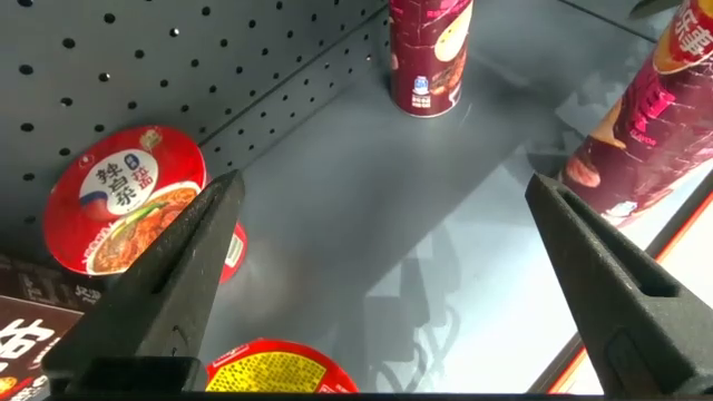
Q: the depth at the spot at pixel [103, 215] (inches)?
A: around 8.5 in
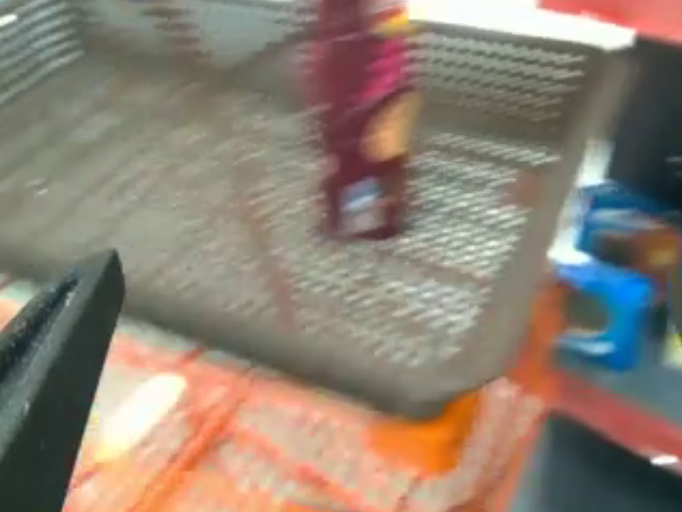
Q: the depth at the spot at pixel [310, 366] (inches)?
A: around 14.5 in
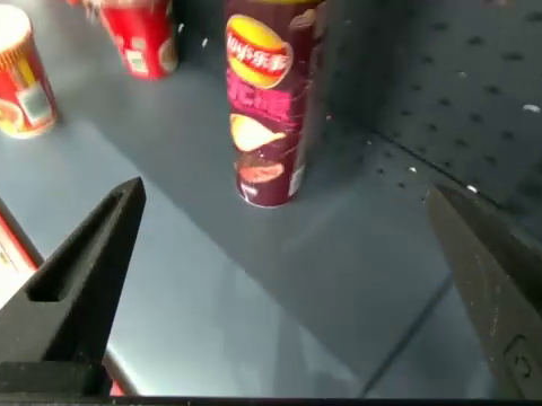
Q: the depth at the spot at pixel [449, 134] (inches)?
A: around 11.7 in
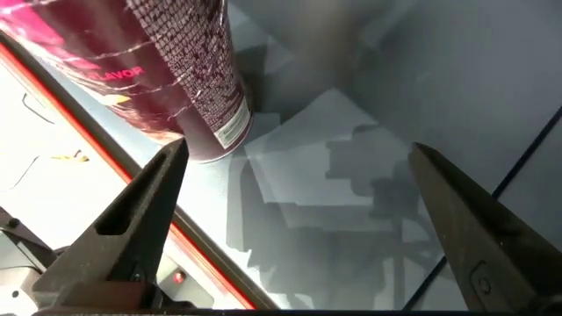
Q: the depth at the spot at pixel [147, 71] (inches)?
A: around 3.2 in
